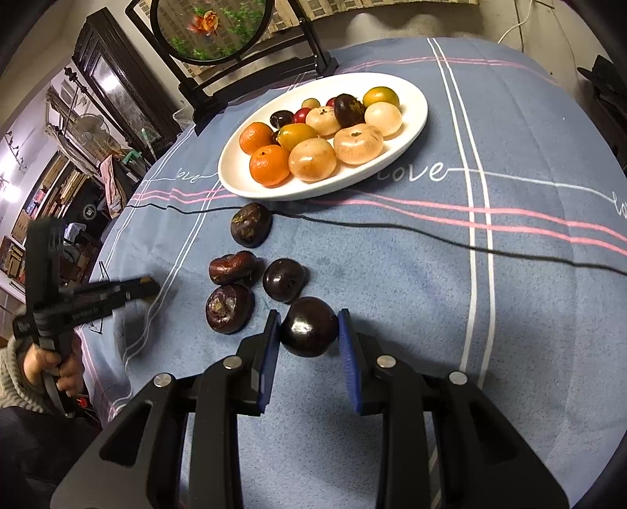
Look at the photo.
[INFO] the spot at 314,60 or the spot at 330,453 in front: The spot at 330,453.
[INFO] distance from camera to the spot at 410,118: 207 millimetres.
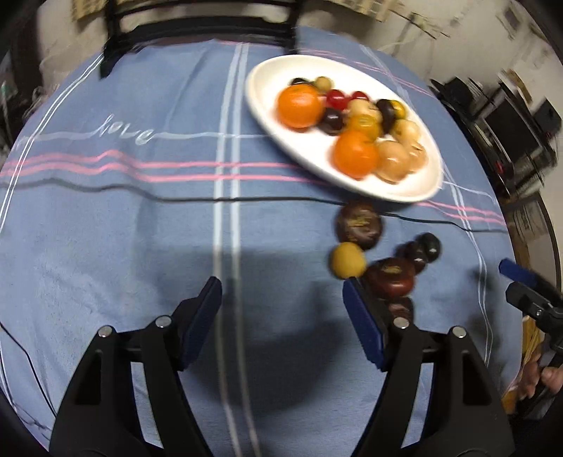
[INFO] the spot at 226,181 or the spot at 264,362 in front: The spot at 264,362.
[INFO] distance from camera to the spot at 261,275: 149 millimetres.
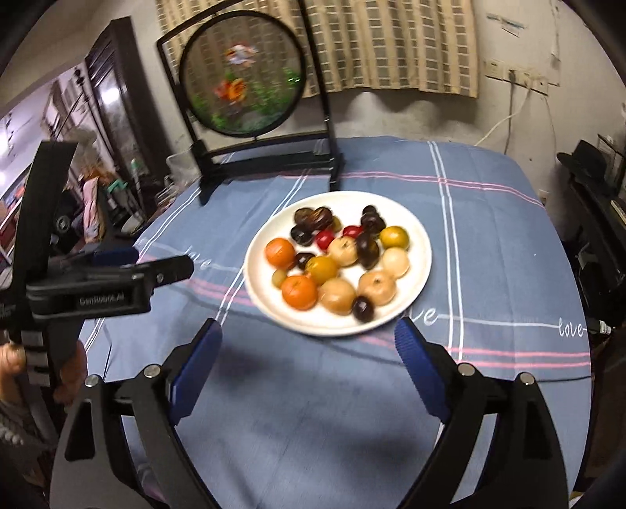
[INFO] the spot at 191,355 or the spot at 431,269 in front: The spot at 191,355.
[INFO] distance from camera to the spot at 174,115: 1216 millimetres.
